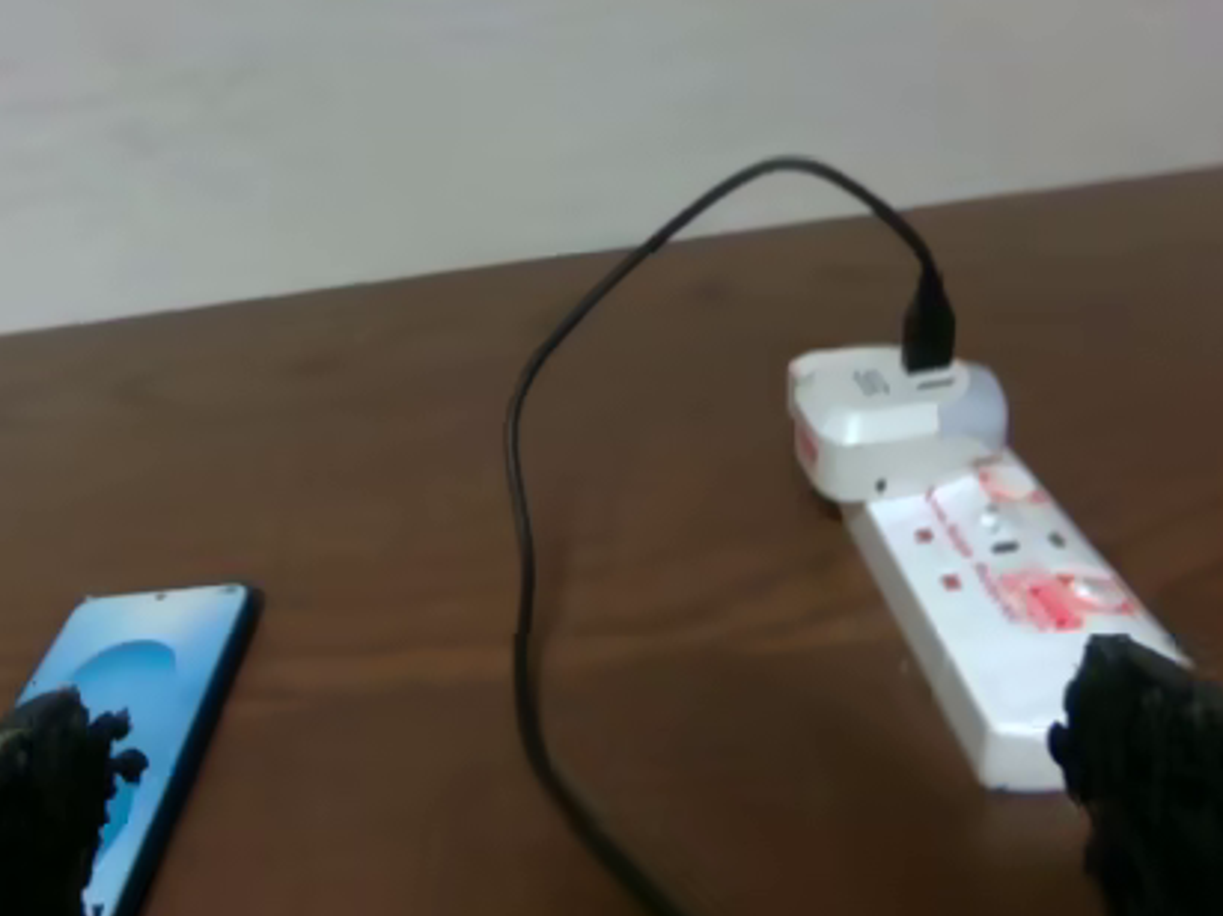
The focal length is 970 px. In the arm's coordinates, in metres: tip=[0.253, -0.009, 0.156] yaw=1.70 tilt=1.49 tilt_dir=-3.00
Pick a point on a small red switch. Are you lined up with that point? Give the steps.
Small red switch: at (1016, 477)
Where the gripper would land if lowered vertically: below the picture
Offset right in the picture ≈ 0.148 m
Offset up in the picture ≈ 0.217 m
Picture right, in the arm's axes = (cos(yaw), sin(yaw)) = (cos(1.70), sin(1.70)) = (-0.129, 0.992)
Picture up, in the arm's axes = (-sin(yaw), cos(yaw)) = (-0.992, -0.129)
Move = offset right * picture right + offset up * picture up = 0.148 * (-0.129, 0.992) + 0.217 * (-0.992, -0.129) = (-0.234, 0.119) m
New position = tip + move = (0.253, -0.009) + (-0.234, 0.119) = (0.019, 0.110) m
Length of the move = sqrt((-0.234)^2 + 0.119^2) = 0.263 m
Lined up (within 0.02 m)? 0.263 >= 0.02, so no
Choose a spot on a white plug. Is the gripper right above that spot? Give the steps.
White plug: at (891, 408)
Where the gripper would land if lowered vertically: below the picture
Offset right in the picture ≈ 0.104 m
Offset up in the picture ≈ 0.221 m
Picture right, in the arm's axes = (cos(yaw), sin(yaw)) = (cos(1.70), sin(1.70)) = (-0.129, 0.992)
Picture up, in the arm's axes = (-sin(yaw), cos(yaw)) = (-0.992, -0.129)
Move = offset right * picture right + offset up * picture up = 0.104 * (-0.129, 0.992) + 0.221 * (-0.992, -0.129) = (-0.233, 0.075) m
New position = tip + move = (0.253, -0.009) + (-0.233, 0.075) = (0.020, 0.066) m
Length of the move = sqrt((-0.233)^2 + 0.075^2) = 0.245 m
Lined up (within 0.02 m)? 0.245 >= 0.02, so no
